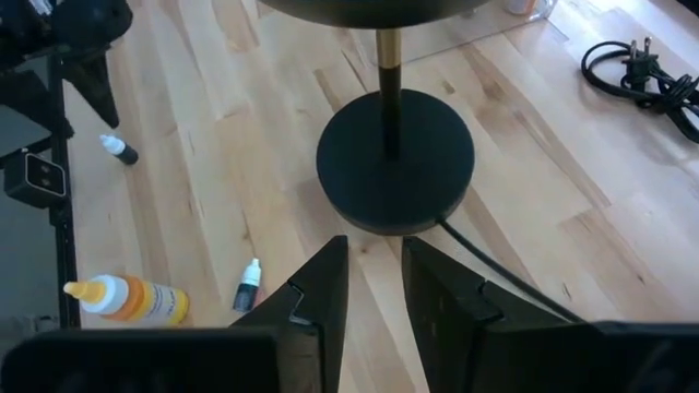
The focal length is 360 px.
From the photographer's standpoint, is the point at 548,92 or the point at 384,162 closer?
the point at 384,162

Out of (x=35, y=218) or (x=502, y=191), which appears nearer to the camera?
(x=502, y=191)

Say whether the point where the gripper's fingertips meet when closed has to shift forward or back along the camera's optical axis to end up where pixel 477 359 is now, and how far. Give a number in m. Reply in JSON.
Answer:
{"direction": "back", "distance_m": 0.043}

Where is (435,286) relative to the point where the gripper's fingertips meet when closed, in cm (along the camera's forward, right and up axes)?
(-2.5, 1.0, -0.3)

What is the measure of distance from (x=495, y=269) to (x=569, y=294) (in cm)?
6.2

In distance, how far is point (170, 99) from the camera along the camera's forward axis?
449 mm

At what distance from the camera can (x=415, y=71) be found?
1.349 feet

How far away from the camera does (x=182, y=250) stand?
36.3 centimetres

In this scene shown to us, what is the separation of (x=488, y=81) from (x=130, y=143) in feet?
1.398

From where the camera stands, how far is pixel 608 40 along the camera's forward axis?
388 mm

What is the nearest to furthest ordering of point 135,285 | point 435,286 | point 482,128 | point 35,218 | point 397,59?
1. point 435,286
2. point 397,59
3. point 135,285
4. point 482,128
5. point 35,218

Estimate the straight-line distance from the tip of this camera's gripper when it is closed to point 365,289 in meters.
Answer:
0.223

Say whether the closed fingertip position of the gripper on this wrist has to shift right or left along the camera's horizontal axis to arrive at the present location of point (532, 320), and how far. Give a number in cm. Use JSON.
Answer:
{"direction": "right", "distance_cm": 2.1}

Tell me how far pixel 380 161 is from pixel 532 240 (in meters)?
0.155

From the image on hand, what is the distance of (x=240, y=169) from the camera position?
0.392 metres

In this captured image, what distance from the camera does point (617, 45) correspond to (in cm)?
36.6

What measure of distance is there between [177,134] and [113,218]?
118mm

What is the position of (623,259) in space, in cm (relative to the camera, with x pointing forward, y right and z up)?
(30.0, 23.4, -5.5)

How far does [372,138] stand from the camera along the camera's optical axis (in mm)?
352

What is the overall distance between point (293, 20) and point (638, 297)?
482 millimetres

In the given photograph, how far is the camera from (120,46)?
0.505 m

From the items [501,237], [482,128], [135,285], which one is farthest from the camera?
[482,128]

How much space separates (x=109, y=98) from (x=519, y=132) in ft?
1.357

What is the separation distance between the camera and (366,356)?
0.299m

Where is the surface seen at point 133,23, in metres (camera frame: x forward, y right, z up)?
(0.521, -0.318, 0.253)

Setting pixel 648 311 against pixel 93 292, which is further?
pixel 648 311

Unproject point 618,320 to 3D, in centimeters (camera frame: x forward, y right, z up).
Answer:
(28.2, 21.7, -10.1)
